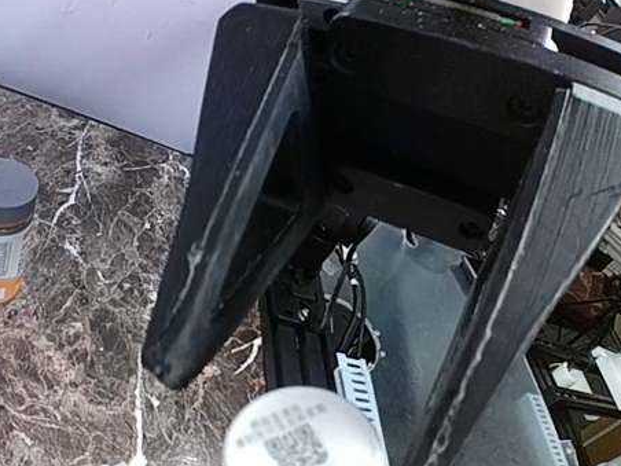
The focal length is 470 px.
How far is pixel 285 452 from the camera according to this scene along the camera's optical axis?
0.07 metres

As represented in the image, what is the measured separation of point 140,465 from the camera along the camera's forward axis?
29.3cm

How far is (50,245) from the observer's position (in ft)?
1.26

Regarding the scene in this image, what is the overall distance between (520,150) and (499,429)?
1.830 feet

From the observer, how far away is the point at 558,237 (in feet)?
0.23

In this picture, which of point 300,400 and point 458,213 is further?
point 458,213

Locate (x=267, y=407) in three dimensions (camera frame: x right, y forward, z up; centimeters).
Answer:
(-0.7, 7.4, -2.9)

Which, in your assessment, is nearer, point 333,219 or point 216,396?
point 216,396

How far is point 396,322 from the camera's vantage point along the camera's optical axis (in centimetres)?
59.0

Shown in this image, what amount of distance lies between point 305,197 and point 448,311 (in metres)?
0.61

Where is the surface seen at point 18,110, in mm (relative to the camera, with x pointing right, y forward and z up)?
(-348, 479, 151)

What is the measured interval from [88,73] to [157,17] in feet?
0.42

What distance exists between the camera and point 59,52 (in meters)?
0.55

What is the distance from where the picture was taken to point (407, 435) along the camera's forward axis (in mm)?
456

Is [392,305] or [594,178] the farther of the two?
[392,305]

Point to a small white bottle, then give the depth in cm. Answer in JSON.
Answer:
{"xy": [304, 462], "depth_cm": 6.6}

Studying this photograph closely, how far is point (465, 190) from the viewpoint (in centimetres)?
12.4

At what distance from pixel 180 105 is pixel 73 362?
1.379ft
